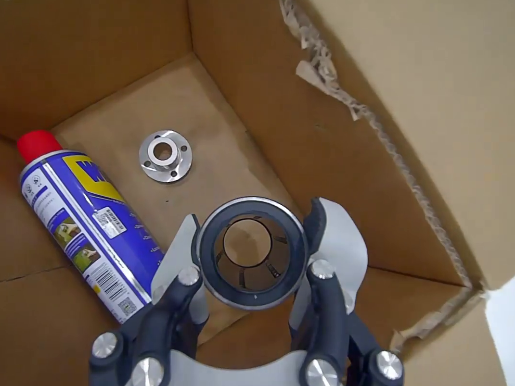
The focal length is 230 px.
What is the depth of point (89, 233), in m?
0.176
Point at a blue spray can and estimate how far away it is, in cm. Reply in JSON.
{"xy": [83, 223], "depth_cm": 17.6}
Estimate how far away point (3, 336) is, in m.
0.114
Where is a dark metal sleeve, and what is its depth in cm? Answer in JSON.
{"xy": [253, 253], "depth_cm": 25.2}
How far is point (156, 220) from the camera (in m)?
0.244
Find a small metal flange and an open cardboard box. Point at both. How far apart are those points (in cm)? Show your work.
Small metal flange: pixel (164, 159), depth: about 25.1 cm
Open cardboard box: pixel (378, 93), depth: about 10.7 cm
Offset in the image plane: about 15.3 cm
Depth offset = 25.1 - 10.7 = 14.4 cm
Total distance = sqrt(offset in the image plane^2 + depth offset^2) = sqrt(15.3^2 + 14.4^2) = 21.0 cm
